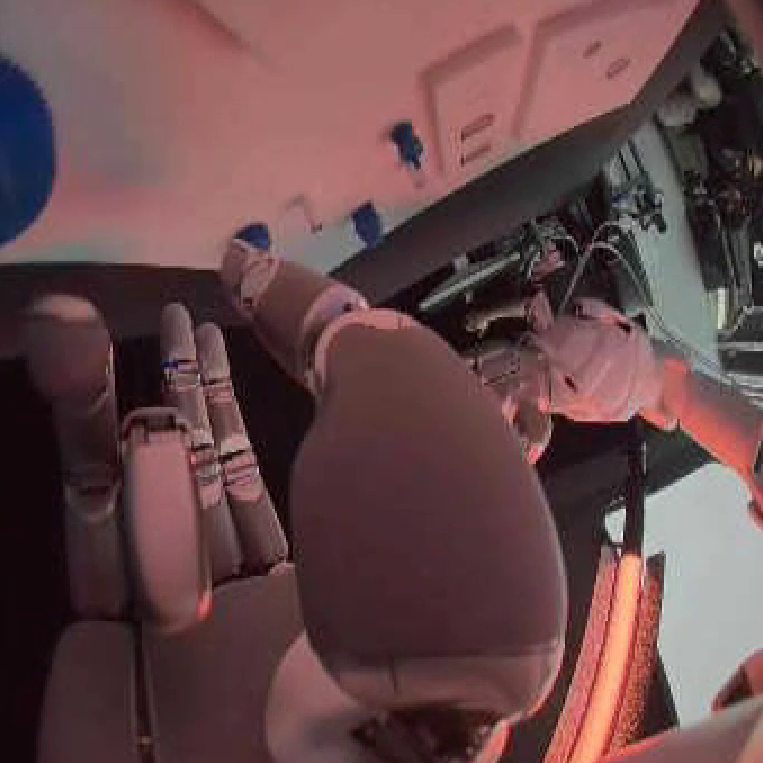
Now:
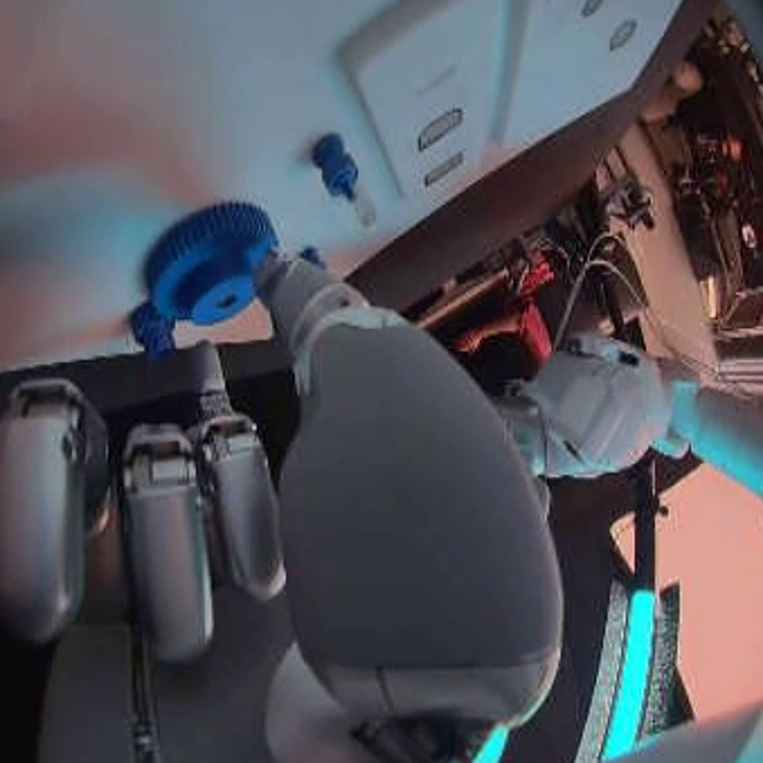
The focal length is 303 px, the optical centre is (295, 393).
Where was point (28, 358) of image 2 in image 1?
[149, 256]
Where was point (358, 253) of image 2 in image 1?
[407, 209]
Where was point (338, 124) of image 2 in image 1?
[411, 117]
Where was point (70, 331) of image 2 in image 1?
[191, 237]
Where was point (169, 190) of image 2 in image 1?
[306, 140]
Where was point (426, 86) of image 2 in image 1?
[472, 99]
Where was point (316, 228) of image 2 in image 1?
[382, 186]
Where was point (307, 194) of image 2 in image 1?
[383, 161]
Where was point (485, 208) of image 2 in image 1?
[504, 188]
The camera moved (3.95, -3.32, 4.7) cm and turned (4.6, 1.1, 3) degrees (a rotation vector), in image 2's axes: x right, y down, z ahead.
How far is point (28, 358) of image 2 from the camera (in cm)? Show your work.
In image 1: (149, 256)
Lens distortion: too large to triangulate
Depth by eye: about 11.3 cm
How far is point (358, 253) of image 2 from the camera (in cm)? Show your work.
In image 1: (407, 209)
Lens distortion: too large to triangulate
Depth by eye: about 22.1 cm
